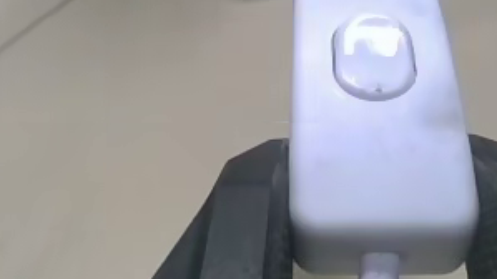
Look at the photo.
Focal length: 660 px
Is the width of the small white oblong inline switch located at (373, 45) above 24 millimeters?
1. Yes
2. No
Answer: 2
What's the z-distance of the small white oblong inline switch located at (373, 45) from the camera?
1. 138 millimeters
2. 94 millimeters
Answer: 2
